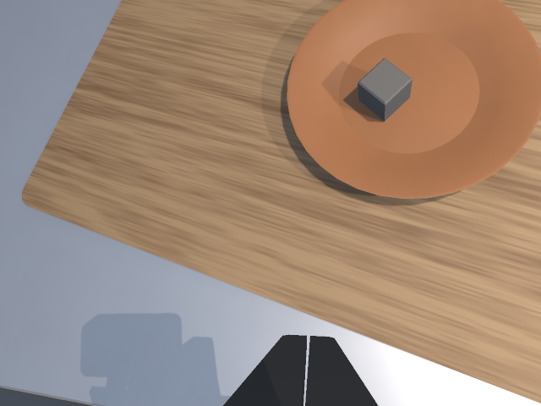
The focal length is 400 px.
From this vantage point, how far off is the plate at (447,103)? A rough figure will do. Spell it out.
Thirty-five centimetres.

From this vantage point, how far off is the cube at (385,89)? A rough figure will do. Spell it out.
Thirty-four centimetres.

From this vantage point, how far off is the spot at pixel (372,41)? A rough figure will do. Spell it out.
Thirty-nine centimetres.

